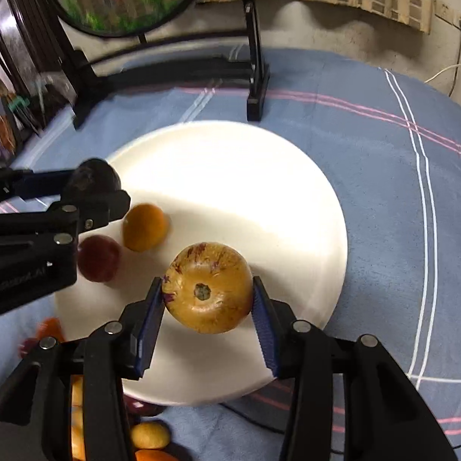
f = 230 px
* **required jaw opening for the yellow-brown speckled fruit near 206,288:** 43 mm
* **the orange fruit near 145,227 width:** 39 mm
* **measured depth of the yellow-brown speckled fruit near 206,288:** 99 mm
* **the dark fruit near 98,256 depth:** 173 mm
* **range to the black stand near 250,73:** 276 mm
